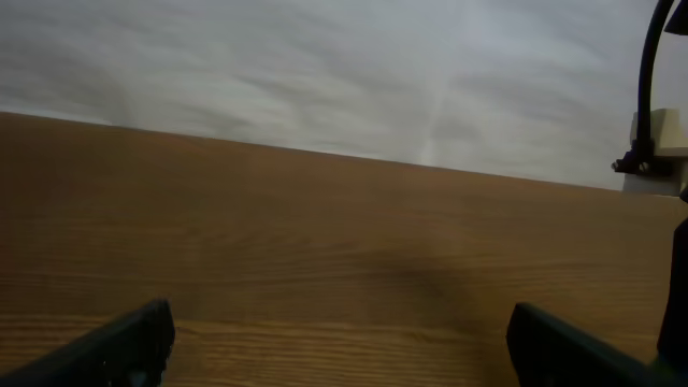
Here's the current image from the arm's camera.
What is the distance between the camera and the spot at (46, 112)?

56.9 cm

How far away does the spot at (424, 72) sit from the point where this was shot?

59.1 cm

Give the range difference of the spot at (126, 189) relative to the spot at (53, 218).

6.8 cm

